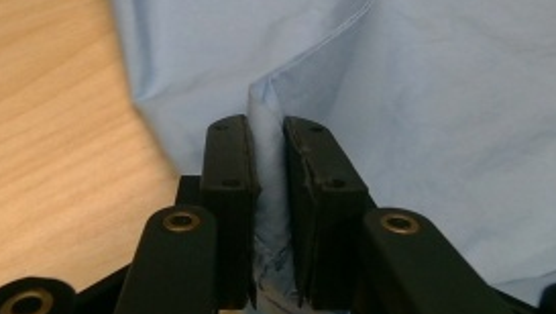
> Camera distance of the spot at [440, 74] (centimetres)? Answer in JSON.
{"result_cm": 15.1}
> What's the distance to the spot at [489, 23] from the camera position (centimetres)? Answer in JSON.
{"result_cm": 17.0}
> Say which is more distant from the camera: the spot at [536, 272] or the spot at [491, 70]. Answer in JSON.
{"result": "spot at [491, 70]"}
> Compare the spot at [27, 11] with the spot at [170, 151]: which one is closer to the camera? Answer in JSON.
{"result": "spot at [170, 151]"}
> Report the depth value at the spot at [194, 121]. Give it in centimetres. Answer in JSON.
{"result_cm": 13.1}
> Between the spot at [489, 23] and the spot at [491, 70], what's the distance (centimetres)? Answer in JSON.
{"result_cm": 2.7}
